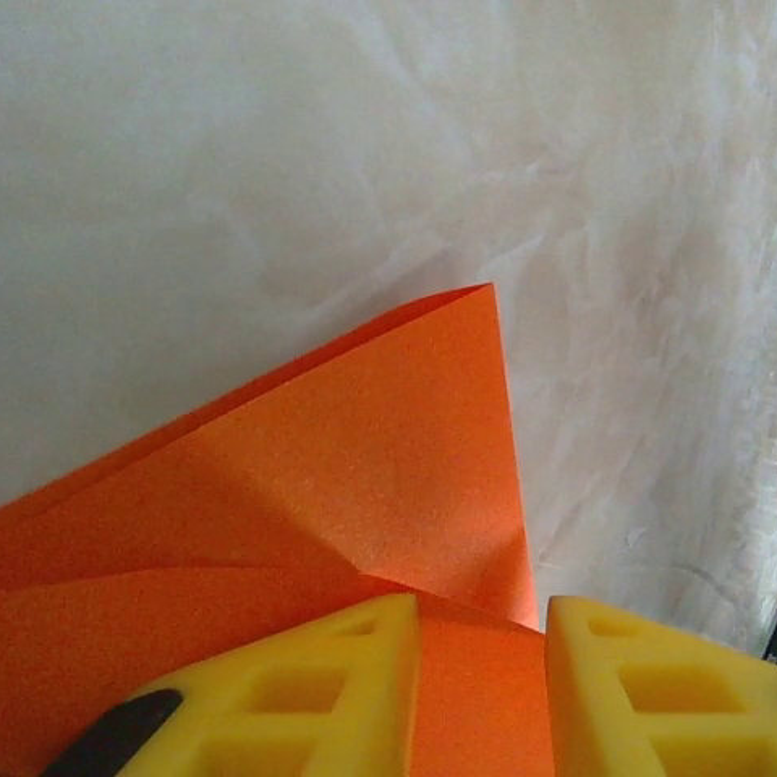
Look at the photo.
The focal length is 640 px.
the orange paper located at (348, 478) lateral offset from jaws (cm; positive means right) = -2
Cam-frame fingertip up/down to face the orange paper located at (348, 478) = up
